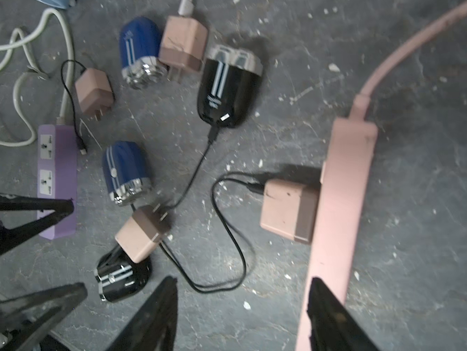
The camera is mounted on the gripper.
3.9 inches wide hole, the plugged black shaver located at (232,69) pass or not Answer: Yep
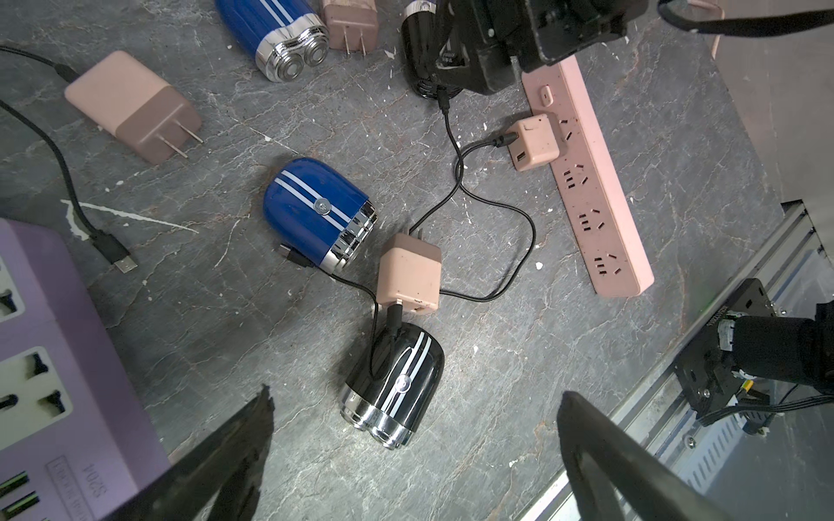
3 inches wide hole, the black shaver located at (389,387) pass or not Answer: Yep
